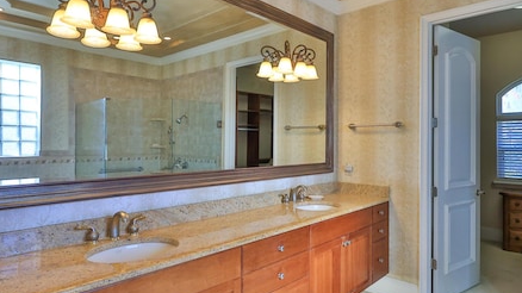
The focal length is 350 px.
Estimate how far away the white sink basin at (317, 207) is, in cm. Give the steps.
Edges: (296, 207), (334, 207)
True size ≈ 28.8 cm
Size in pixels = 334 - 296 = 38 px
Depth = focal length × true size / size in pixels = 350 × 28.8 / 38 = 265.3 cm
